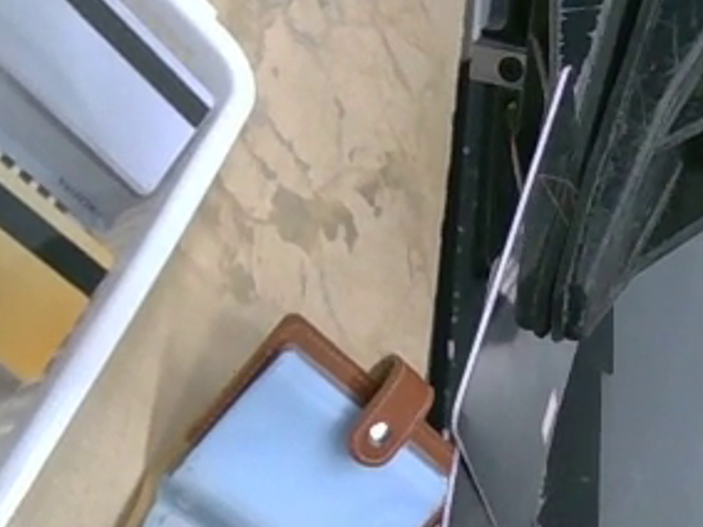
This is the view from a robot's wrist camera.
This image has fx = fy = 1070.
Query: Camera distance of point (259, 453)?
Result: 37.8 cm.
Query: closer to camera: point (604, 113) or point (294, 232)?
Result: Point (604, 113).
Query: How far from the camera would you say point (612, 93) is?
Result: 18.2 cm.
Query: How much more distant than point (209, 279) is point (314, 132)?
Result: 6.8 cm.
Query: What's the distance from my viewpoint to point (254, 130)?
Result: 46.7 cm.
